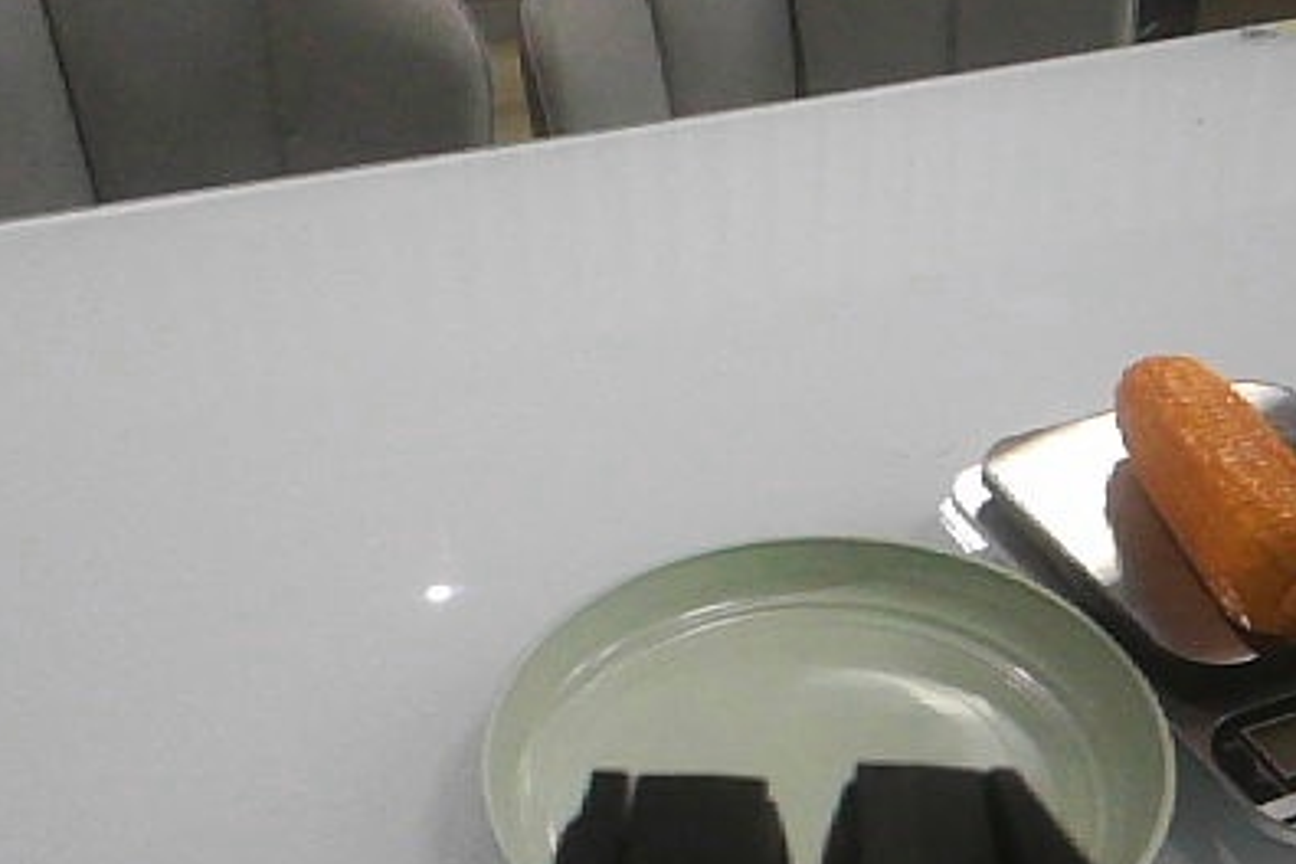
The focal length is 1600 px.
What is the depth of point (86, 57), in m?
1.08
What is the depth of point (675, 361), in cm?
71.2
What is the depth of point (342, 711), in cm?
51.9
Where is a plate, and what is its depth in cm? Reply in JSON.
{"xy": [810, 659], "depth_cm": 52.5}
